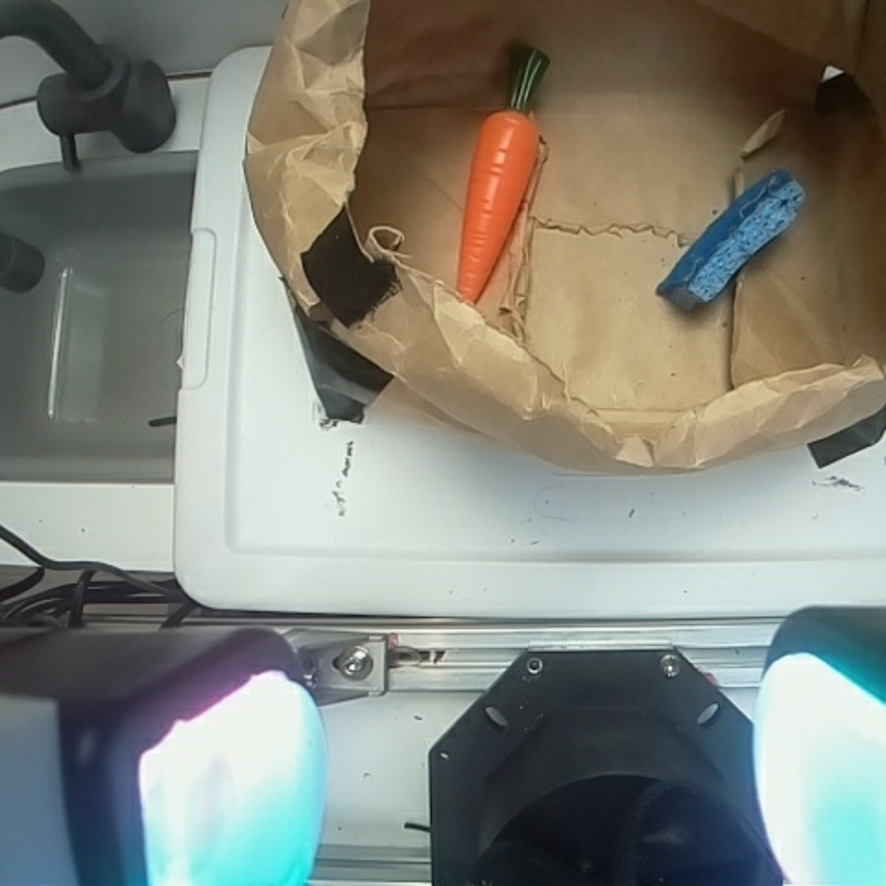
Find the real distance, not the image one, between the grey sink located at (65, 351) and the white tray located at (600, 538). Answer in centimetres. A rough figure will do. 31 centimetres
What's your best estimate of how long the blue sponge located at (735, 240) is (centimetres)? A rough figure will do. About 7 centimetres.
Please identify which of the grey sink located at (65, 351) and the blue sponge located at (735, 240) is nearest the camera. That's the blue sponge.
